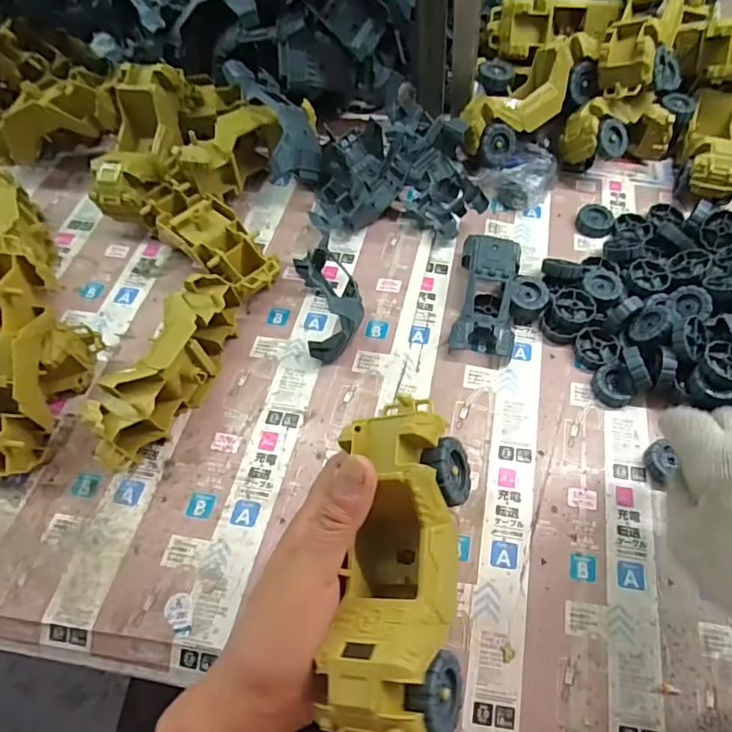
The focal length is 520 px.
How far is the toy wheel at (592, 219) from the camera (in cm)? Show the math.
Edges: (574, 220), (615, 220)
Real span: about 4.4 cm
Span in pixels = 615 - 574 = 41 px
Distance = focal length * real span / span in pixels = 520 * 4.4 / 41 = 55.8 cm
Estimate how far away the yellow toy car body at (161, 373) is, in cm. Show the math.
Edges: (232, 289), (96, 455)
Real span: about 17.6 cm
Span in pixels = sqrt((232 - 96)^2 + (455 - 289)^2) = 215 px
Distance = focal length * real span / span in pixels = 520 * 17.6 / 215 = 42.6 cm
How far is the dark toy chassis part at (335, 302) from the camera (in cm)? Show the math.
Edges: (320, 241), (339, 357)
Real span: about 10.6 cm
Span in pixels = sqrt((339 - 320)^2 + (357 - 241)^2) = 118 px
Distance = focal length * real span / span in pixels = 520 * 10.6 / 118 = 46.7 cm
